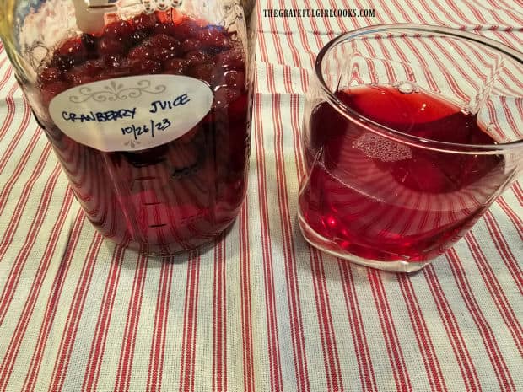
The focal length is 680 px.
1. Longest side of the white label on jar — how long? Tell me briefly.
About 63 mm, I think.
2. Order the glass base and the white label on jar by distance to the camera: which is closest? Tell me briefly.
The white label on jar, by the look of it.
